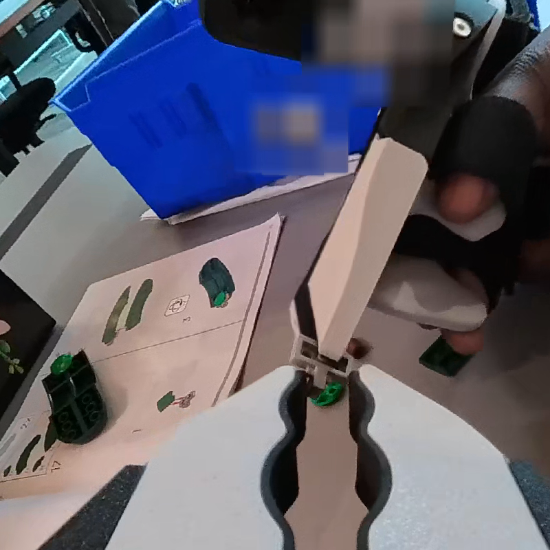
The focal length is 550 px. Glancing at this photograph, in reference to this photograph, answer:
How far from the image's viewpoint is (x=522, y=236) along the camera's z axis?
0.601 feet

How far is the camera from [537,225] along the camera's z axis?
0.181m

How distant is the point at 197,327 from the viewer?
0.339 metres

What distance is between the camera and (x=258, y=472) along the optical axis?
3.47 inches

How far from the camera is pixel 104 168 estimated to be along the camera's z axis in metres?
0.680

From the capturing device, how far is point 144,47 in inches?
20.90

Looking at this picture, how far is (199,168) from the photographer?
0.425 metres
